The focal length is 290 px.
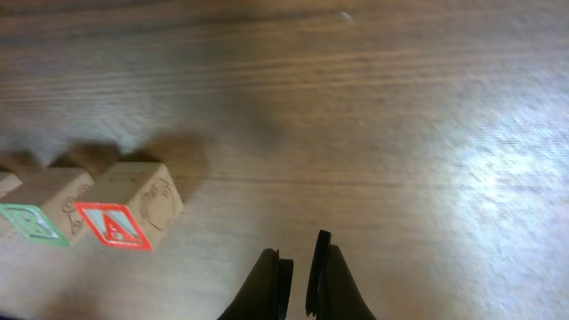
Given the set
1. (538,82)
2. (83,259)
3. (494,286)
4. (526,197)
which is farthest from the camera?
(83,259)

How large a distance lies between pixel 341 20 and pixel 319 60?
14 mm

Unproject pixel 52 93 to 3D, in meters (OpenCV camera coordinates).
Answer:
(-0.108, -0.031, 0.134)

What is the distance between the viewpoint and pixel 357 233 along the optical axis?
14.3cm

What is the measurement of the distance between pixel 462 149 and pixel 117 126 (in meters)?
0.148

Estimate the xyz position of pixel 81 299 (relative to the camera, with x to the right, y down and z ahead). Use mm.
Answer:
(-194, 136, 276)

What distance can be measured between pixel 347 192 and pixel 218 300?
148 millimetres

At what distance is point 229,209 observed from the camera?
0.152 m

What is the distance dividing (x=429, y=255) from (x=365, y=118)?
82 mm

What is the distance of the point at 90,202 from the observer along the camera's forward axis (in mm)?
125

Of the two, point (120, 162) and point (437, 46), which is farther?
point (120, 162)

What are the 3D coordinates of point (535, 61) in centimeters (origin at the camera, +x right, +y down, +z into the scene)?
(7.6, -2.9, 8.5)

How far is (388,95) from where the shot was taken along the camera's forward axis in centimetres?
10.1

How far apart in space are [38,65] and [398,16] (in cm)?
14.8

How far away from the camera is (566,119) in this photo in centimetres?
9.2

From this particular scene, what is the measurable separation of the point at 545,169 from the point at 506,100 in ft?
0.110

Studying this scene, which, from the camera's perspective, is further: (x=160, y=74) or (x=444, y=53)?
(x=160, y=74)

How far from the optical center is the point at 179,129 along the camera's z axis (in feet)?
0.424

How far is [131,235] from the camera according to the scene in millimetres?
131

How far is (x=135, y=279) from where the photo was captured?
0.225m

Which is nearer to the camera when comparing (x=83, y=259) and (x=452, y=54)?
(x=452, y=54)

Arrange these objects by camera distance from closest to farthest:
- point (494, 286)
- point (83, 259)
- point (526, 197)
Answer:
point (526, 197)
point (494, 286)
point (83, 259)

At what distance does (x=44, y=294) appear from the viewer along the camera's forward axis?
0.291m
